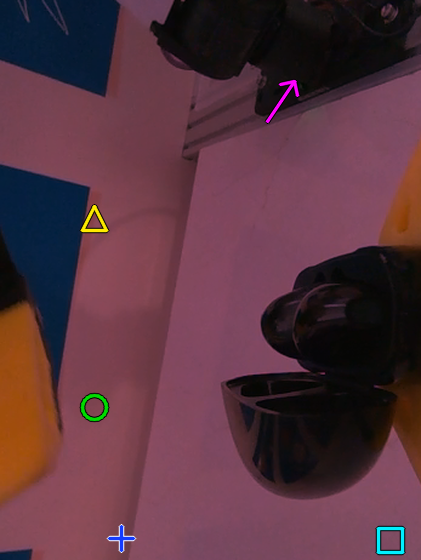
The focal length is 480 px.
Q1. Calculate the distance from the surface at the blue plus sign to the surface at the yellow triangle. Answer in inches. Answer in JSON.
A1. {"estimate_in": 19.5}

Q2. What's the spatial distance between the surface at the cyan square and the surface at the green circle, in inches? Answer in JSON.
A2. {"estimate_in": 19.6}

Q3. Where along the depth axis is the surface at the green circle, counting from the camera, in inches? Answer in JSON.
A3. {"estimate_in": 27.5}

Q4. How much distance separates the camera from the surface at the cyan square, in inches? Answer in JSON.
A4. {"estimate_in": 11.6}

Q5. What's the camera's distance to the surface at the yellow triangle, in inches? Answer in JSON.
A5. {"estimate_in": 26.9}

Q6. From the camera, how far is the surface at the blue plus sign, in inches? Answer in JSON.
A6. {"estimate_in": 28.5}

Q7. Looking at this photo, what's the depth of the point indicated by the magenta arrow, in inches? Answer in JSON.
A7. {"estimate_in": 18.1}

